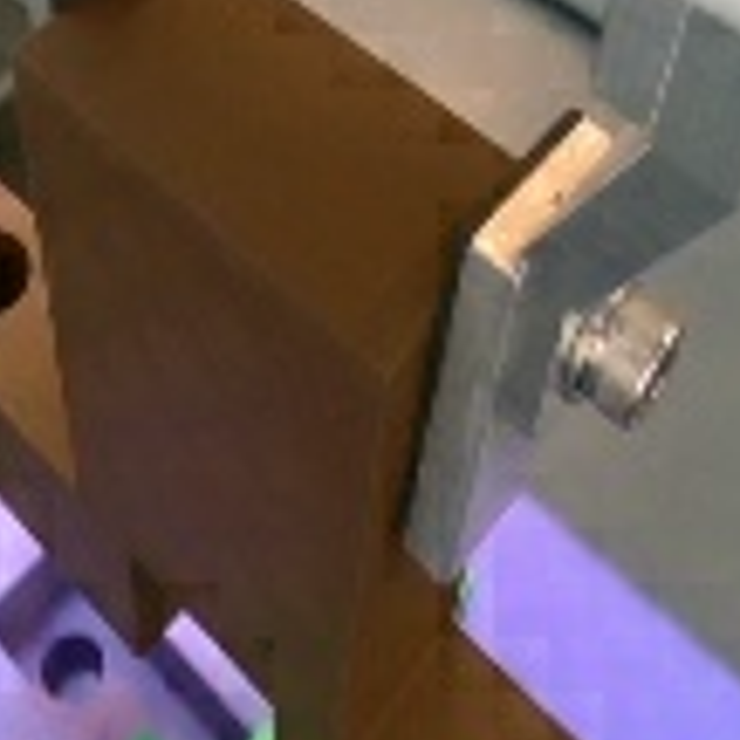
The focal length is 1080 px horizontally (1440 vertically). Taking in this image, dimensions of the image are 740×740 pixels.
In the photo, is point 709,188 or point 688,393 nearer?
point 709,188

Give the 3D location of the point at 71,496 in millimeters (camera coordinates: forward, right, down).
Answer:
(205, -58, 18)

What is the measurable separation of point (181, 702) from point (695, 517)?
7.65 inches

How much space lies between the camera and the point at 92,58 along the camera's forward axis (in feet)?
0.475

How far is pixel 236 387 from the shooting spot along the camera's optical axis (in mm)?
142

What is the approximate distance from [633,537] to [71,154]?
0.283 meters

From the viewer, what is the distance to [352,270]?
0.128 m

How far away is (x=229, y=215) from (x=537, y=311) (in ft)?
0.124

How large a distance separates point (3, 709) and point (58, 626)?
3.9 cm

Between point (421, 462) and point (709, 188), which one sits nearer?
point (709, 188)

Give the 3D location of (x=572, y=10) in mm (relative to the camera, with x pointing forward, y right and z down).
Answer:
(541, 92, -125)

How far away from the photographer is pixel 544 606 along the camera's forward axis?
0.995 ft

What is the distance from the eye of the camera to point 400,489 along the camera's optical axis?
0.141 meters

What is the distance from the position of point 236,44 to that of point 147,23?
1.3cm

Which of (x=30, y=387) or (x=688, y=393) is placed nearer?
(x=30, y=387)

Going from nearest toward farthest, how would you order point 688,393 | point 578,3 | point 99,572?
point 99,572 < point 688,393 < point 578,3

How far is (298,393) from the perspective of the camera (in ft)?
0.435

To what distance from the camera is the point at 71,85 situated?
0.142m

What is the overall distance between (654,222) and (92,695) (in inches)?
9.63

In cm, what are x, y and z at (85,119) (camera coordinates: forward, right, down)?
(13.9, -3.7, -2.4)

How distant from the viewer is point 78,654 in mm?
310

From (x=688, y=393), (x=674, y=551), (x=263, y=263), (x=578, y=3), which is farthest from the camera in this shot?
(x=578, y=3)

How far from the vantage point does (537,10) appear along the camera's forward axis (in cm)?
54.6
